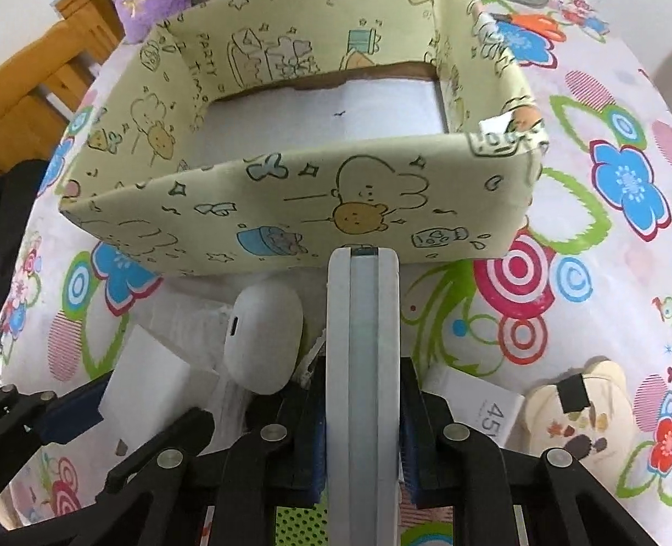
the point at (146, 171) distance from lens: 16.6 centimetres
nearer item, the point at (437, 420) vs the yellow box located at (311, 193): the point at (437, 420)
the point at (465, 109) or the flat white remote located at (363, 401) in front: the flat white remote located at (363, 401)
the point at (414, 38) depth: 17.9 centimetres
range to the point at (206, 301): 19.4 centimetres
the point at (474, 149) depth: 8.7 centimetres
